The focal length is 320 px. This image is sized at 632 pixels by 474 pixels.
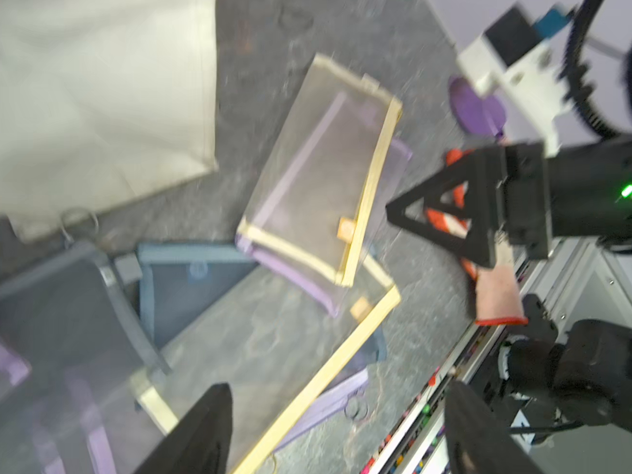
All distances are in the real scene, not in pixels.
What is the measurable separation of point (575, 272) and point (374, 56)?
43.9cm

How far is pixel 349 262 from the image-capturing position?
336 mm

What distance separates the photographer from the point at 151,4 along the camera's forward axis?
0.147 m

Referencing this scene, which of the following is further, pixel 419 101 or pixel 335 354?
pixel 419 101

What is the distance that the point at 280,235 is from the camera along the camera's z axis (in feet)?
1.059

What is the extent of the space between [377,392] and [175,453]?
0.307m

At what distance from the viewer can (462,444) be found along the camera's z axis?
8.4 centimetres

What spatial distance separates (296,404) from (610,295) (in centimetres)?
55.2

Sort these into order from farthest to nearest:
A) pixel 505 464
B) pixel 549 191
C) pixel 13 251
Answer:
pixel 13 251 > pixel 549 191 > pixel 505 464

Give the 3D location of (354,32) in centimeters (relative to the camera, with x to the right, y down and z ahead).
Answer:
(5.1, -25.0, 41.0)

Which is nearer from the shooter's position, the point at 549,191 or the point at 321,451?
the point at 549,191

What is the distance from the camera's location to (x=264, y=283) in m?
0.316

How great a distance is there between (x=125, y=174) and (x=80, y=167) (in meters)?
0.031

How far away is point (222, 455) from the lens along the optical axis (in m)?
0.092

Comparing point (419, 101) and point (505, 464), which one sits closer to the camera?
point (505, 464)

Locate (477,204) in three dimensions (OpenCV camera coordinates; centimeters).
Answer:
(9.1, -1.7, 17.7)

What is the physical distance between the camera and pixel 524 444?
0.402 m

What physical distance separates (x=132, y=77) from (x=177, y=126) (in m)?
0.057

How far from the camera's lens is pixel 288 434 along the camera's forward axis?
0.301 metres

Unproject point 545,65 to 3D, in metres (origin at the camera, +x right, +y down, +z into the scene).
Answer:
(0.143, -0.100, 0.191)

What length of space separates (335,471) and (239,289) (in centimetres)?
18.2

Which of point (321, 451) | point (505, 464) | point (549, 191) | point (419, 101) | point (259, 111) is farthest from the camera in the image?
point (419, 101)

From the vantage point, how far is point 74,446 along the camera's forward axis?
0.810ft
